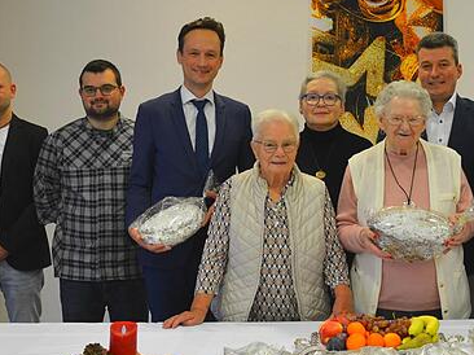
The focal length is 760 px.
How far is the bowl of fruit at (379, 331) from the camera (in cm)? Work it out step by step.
Edges: (317, 334), (439, 331)
Physical size ≈ 39.4 cm
Apparent size = √((439 − 317)² + (334 − 331)²) = 122 px
Depth = focal length × physical size ÷ apparent size = 760 × 39.4 ÷ 122 = 245.4 cm
